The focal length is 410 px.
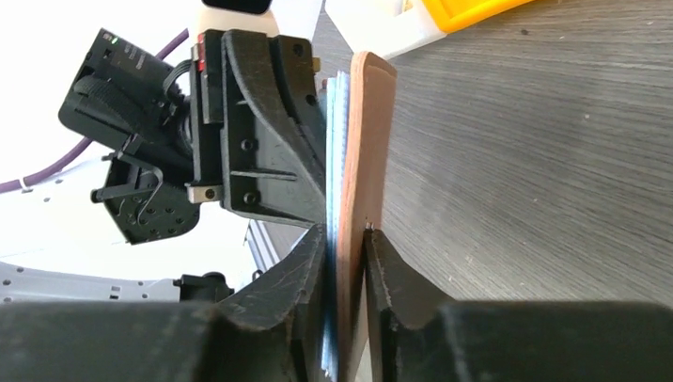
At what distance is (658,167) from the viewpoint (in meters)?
0.174

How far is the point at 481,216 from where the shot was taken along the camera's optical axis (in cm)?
26.6

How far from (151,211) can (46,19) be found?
0.453 metres

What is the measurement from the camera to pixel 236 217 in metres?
0.815

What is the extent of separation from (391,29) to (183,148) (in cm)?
18.8

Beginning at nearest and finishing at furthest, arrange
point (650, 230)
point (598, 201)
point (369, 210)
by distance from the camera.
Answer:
point (369, 210) < point (650, 230) < point (598, 201)

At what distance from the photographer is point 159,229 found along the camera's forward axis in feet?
1.103

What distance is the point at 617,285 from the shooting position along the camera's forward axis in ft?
0.599

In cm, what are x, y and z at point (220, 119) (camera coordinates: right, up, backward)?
(-6.3, 3.9, -22.5)

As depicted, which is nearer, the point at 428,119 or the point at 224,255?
the point at 428,119

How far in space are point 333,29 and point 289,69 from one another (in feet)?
1.285

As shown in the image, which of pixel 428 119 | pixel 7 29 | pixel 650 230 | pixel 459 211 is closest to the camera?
pixel 650 230

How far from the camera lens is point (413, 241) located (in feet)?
1.081

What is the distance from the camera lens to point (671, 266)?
0.537 feet

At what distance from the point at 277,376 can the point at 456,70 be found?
0.980ft

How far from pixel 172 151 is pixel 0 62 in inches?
18.84

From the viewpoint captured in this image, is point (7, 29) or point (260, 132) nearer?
point (260, 132)

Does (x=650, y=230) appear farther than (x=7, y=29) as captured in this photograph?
No

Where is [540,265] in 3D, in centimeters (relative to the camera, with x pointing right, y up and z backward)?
(11.4, -4.2, -22.0)

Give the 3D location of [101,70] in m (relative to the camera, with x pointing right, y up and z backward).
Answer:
(-0.146, 0.076, -0.258)

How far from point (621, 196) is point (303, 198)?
0.501ft

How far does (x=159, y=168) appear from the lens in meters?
0.305

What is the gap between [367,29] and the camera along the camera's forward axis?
1.225 ft
